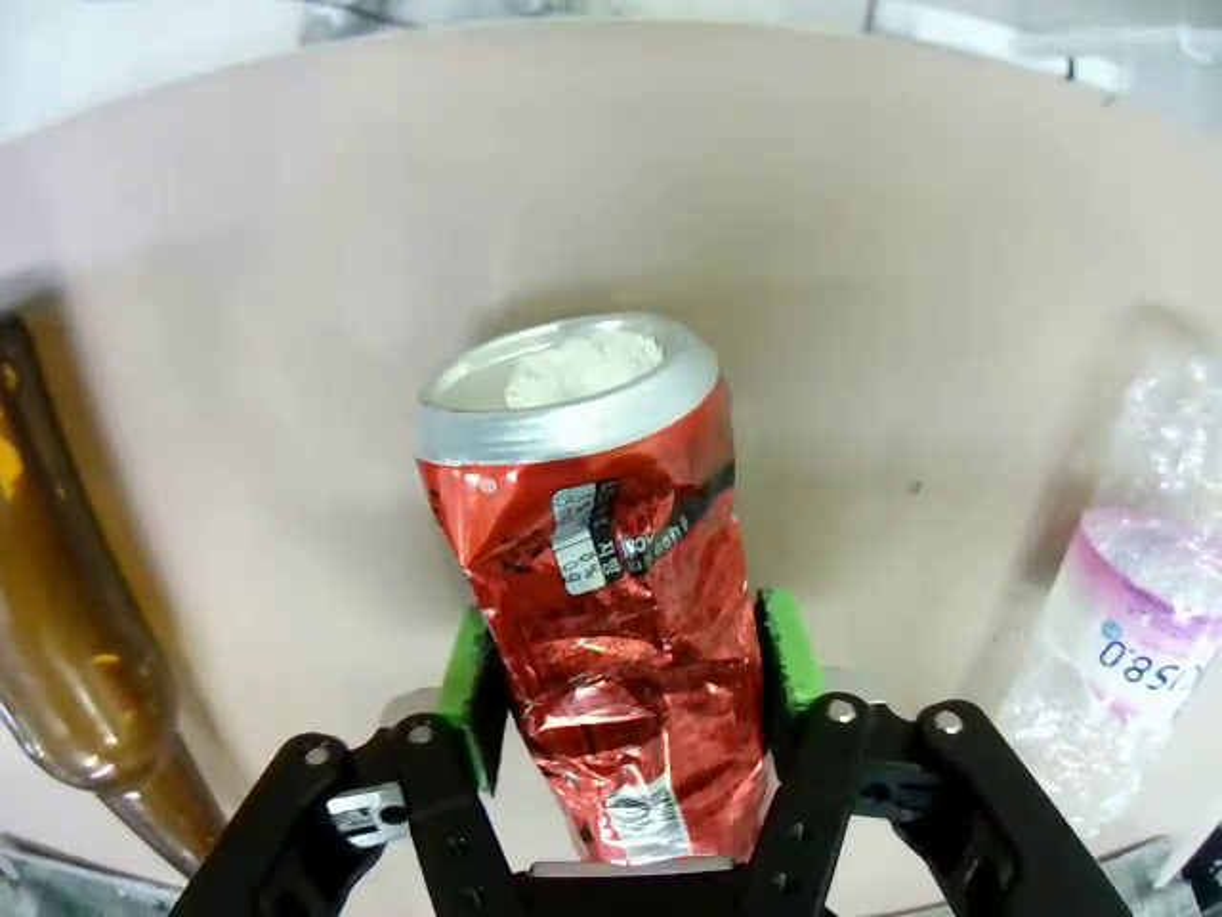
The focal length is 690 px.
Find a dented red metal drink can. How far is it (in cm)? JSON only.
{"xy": [583, 511], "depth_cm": 10.3}
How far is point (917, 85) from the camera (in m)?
0.109
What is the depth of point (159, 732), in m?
0.147
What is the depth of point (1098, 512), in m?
0.146
